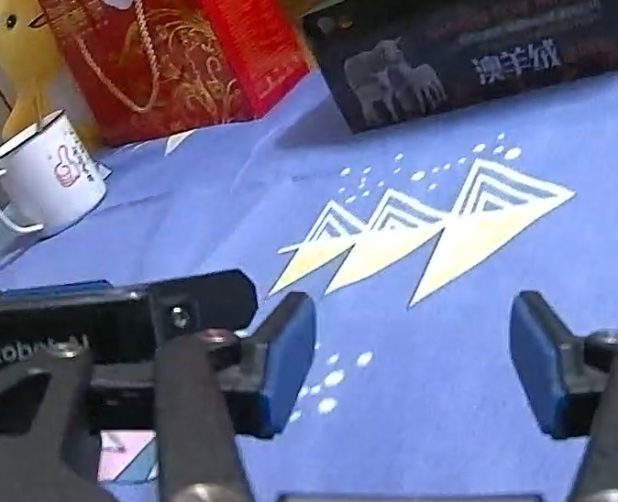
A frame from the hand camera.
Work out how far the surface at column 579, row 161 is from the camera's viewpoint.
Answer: 262 mm
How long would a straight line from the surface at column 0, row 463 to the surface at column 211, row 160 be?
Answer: 446 mm
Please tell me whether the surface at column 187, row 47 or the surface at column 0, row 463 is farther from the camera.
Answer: the surface at column 187, row 47
